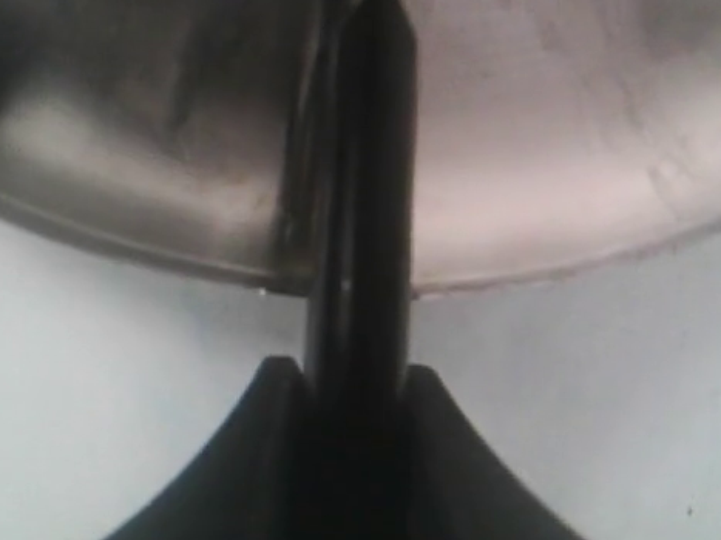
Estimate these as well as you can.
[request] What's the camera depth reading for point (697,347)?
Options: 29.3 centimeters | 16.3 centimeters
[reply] 16.3 centimeters
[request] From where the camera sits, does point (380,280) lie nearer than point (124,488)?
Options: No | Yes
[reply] Yes
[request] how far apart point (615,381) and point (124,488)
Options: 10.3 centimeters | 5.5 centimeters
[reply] 10.3 centimeters
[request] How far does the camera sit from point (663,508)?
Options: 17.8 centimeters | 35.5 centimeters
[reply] 17.8 centimeters
